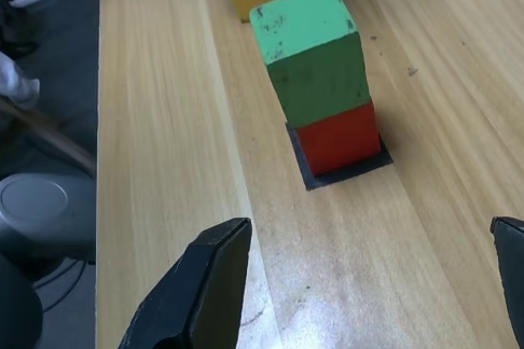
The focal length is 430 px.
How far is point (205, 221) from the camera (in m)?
0.23
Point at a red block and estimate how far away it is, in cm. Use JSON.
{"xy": [341, 140], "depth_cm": 21.3}
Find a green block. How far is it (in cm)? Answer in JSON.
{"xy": [305, 30], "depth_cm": 17.2}
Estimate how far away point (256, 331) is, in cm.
18.9
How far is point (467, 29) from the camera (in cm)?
26.7
